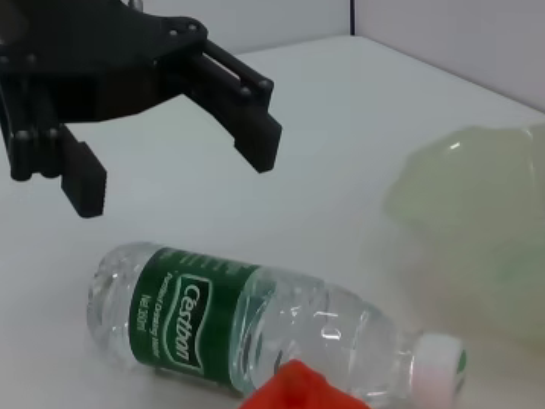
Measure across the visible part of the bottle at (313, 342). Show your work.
Actual size ~ 17.8 cm
Edge pixels: (88, 297), (462, 373)
Size in pixels = sqrt((462 - 88)**2 + (373 - 297)**2) = 382 px
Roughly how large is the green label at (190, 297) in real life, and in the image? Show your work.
Actual size ~ 5.6 cm
Edge pixels: (175, 370), (200, 254)
Size in pixels = sqrt((200 - 175)**2 + (370 - 254)**2) = 119 px
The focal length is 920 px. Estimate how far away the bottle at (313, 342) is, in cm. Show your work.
Distance from the camera = focal length * actual size / size in pixels = 920 * 17.8 / 382 = 42.9 cm
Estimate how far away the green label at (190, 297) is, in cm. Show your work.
Distance from the camera = focal length * actual size / size in pixels = 920 * 5.6 / 119 = 43.3 cm
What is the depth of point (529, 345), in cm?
46.3
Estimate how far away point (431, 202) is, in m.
0.534
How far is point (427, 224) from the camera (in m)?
0.517
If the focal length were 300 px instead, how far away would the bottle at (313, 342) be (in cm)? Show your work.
Distance from the camera = focal length * actual size / size in pixels = 300 * 17.8 / 382 = 14.0 cm
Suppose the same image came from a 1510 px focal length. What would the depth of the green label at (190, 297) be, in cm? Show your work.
Distance from the camera = focal length * actual size / size in pixels = 1510 * 5.6 / 119 = 71.1 cm
